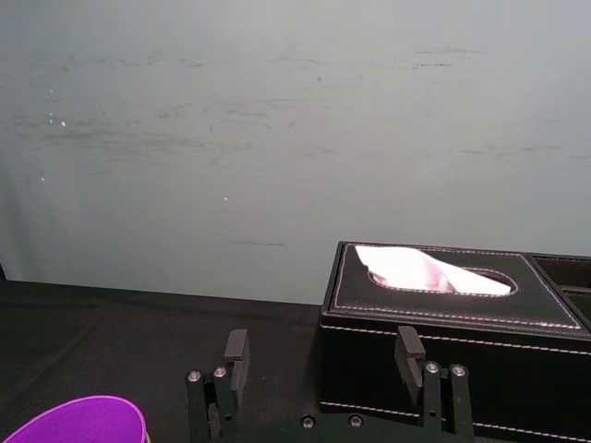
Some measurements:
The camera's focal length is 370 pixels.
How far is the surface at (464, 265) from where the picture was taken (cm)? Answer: 31.5cm
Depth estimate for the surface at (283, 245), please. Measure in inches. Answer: 27.6in
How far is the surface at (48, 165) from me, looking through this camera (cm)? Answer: 73.0cm
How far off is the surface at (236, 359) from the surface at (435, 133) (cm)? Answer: 52.8cm
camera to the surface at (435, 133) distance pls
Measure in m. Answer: 0.577m
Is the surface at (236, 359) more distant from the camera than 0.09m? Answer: yes
